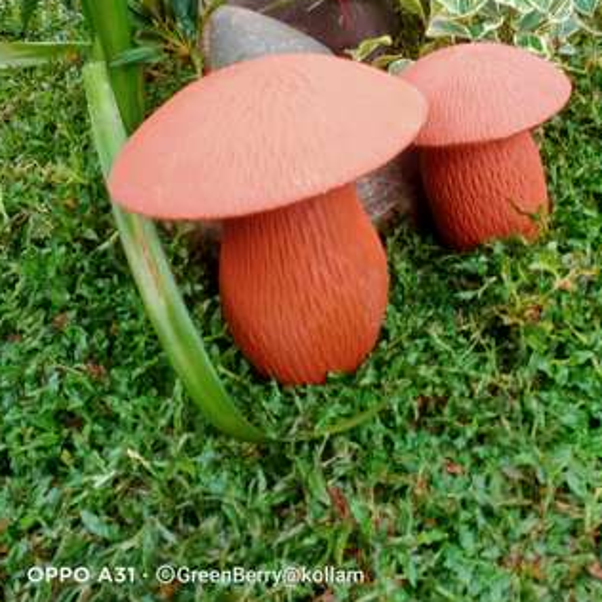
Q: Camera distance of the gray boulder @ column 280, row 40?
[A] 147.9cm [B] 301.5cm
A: [A]
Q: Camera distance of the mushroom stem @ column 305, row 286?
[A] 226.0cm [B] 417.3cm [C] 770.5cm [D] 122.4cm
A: [D]
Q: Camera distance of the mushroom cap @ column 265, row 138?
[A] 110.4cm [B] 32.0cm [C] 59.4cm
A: [A]
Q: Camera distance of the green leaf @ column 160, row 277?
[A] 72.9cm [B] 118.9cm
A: [B]
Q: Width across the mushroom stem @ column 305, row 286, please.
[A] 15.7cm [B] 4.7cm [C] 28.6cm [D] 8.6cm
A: [A]
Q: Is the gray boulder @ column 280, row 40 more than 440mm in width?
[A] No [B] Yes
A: [A]
